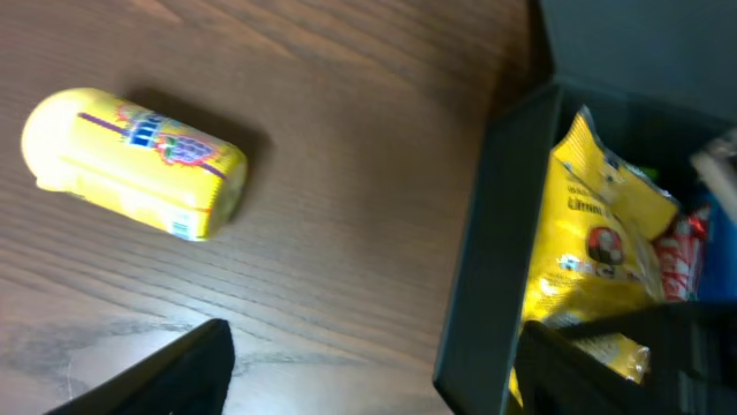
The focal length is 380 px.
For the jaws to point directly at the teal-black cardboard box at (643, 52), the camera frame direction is up.
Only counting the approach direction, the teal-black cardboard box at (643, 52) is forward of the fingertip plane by 6.1 in.
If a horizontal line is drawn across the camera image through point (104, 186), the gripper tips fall below it.
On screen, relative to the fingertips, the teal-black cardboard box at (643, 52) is higher.
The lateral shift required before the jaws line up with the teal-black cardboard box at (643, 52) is 6.0 in right.
